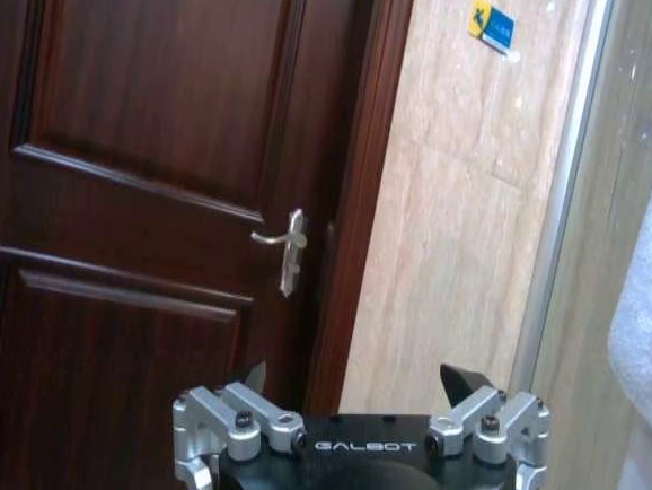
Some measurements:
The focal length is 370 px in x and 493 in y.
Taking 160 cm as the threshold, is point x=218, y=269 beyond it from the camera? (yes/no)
No
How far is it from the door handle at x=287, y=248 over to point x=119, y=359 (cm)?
~40.0 cm
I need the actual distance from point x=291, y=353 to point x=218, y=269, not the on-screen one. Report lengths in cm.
~23.5 cm
